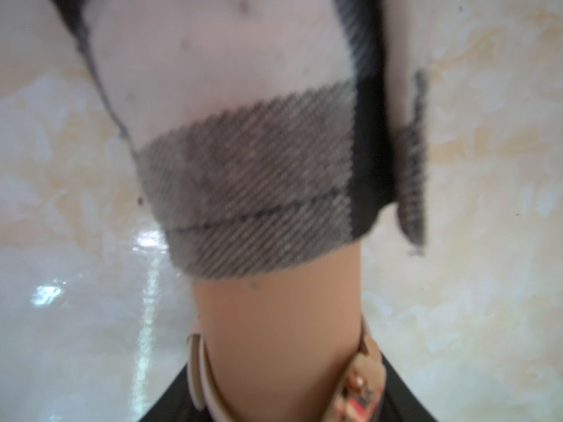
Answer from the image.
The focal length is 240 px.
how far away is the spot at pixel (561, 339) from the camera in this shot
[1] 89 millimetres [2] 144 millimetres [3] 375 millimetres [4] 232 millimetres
[2] 144 millimetres
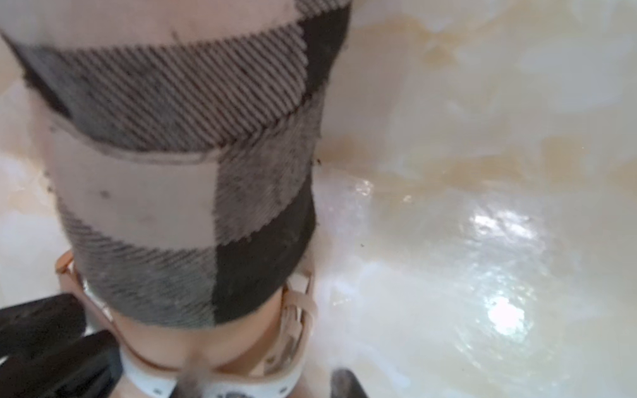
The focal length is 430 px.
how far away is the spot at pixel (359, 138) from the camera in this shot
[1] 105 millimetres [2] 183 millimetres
[1] 105 millimetres
